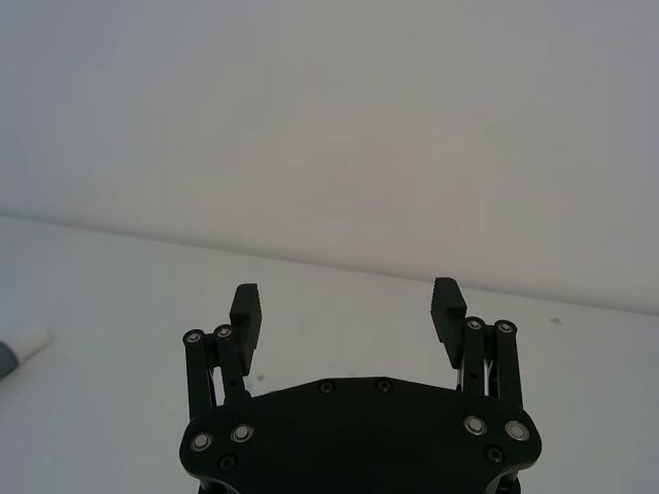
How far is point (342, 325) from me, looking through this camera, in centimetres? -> 39.9 centimetres, roughly.
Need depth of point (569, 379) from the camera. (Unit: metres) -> I'd estimate 0.353 metres.
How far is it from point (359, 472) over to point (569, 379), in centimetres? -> Close to 33.4 centimetres.
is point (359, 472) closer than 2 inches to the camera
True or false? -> False.
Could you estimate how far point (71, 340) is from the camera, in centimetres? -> Maybe 36.3 centimetres.
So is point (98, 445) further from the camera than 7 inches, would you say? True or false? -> True.
